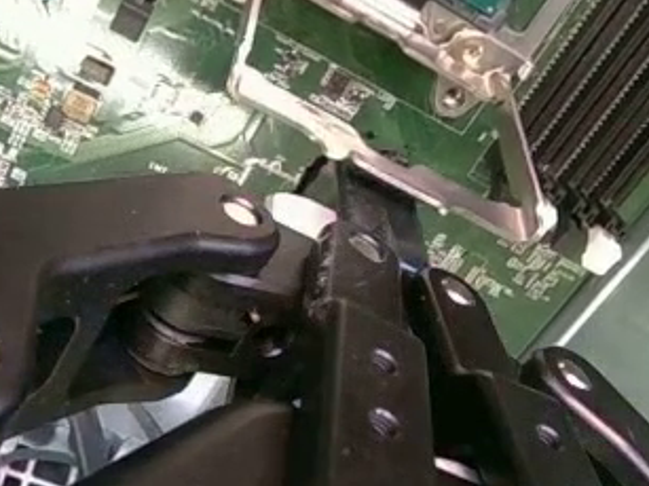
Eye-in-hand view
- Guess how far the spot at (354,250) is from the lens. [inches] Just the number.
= 5.1
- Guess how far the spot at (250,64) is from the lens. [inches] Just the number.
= 7.6
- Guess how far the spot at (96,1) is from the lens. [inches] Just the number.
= 6.6
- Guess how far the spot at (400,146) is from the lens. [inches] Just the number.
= 8.2
